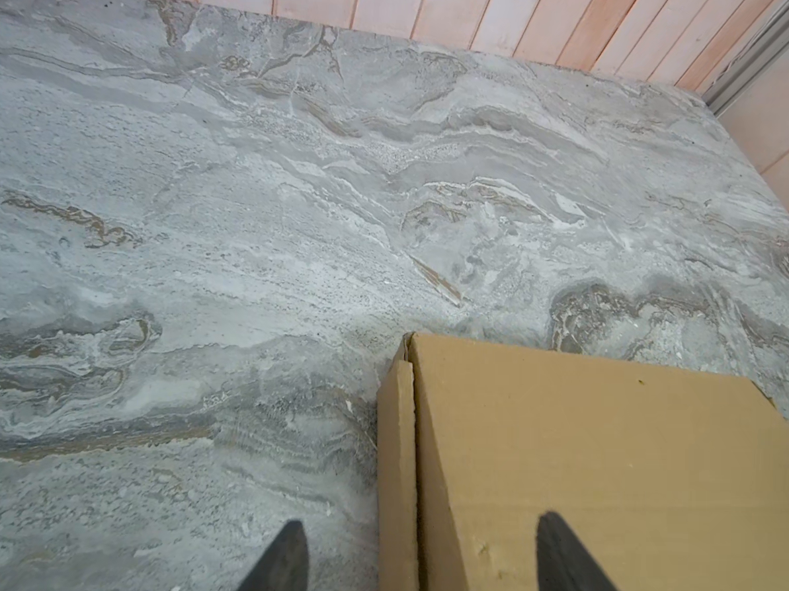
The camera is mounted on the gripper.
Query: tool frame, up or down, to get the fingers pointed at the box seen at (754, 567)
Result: down
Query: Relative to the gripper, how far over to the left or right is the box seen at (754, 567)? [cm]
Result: right by 15.3 cm
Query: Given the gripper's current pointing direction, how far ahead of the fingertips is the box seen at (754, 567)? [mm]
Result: 64 mm
